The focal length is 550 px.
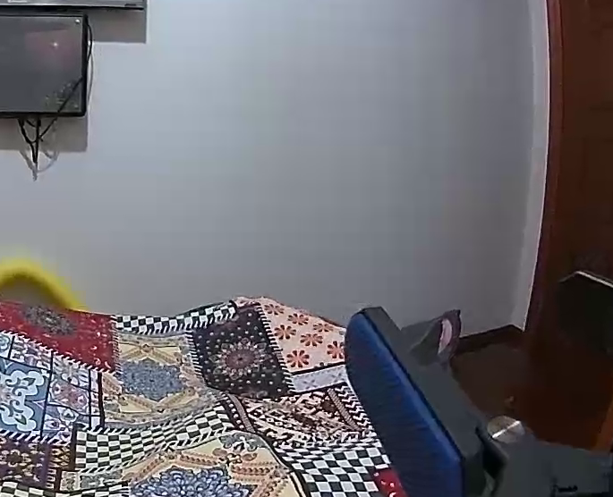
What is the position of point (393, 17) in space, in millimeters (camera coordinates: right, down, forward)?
(344, -793, 1828)

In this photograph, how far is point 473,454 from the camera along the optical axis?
3.47 inches

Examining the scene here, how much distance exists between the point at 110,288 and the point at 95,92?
0.597 meters

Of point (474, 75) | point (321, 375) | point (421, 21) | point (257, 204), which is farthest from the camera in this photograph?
point (474, 75)

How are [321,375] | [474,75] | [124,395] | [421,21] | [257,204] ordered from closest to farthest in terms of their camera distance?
[124,395] < [321,375] < [257,204] < [421,21] < [474,75]

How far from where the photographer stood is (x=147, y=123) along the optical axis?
60.19 inches

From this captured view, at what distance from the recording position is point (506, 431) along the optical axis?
9.3cm

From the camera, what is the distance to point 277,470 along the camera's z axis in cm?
54.9

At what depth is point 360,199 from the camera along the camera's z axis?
1922mm

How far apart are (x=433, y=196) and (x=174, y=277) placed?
102.0cm

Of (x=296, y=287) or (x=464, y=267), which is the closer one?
(x=296, y=287)

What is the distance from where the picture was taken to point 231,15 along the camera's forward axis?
1565 mm

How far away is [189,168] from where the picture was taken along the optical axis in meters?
1.620

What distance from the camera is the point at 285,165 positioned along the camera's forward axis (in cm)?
176.0

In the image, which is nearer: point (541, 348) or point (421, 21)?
point (421, 21)

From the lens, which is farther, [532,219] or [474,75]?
[532,219]

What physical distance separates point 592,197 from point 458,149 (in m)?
0.615

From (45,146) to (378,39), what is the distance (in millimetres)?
1170

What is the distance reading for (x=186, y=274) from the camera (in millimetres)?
1702

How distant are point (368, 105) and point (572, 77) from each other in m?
0.969

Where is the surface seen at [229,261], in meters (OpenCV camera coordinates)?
(-0.245, 0.041, 1.755)

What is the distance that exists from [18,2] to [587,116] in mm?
2096

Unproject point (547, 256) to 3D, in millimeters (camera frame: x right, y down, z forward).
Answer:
(1072, 71, 2266)
